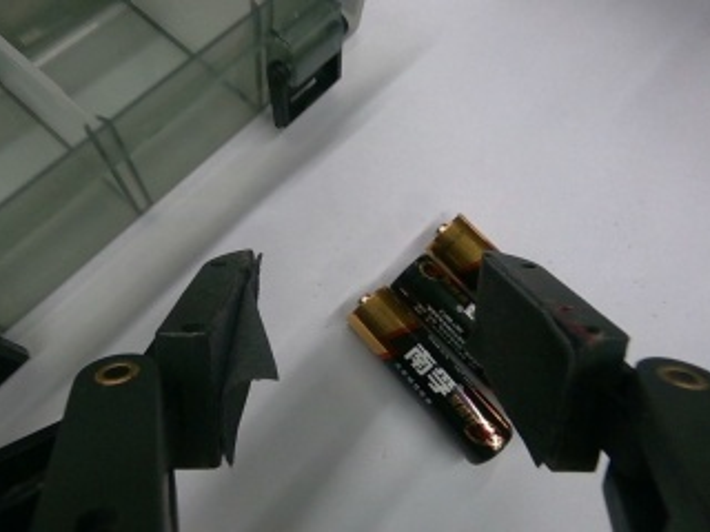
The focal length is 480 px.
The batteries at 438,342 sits 122 mm from the camera.
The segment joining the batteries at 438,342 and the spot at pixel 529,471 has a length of 42 mm.
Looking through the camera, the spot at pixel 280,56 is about 120 mm away.
